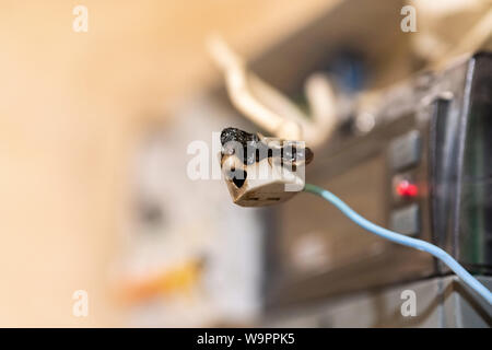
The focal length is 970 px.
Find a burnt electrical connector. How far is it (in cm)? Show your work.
Position in the image: (261, 167)
Edge pixels: (220, 158), (303, 177)
Span in the image = sqrt((303 - 220)**2 + (177 - 158)**2) = 85 px
Actual span ~ 1.9 cm
Distance = focal length * actual span / span in the image = 970 * 1.9 / 85 = 21.7 cm
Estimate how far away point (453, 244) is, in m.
0.239
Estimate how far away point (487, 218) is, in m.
0.243
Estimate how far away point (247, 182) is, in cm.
21.5
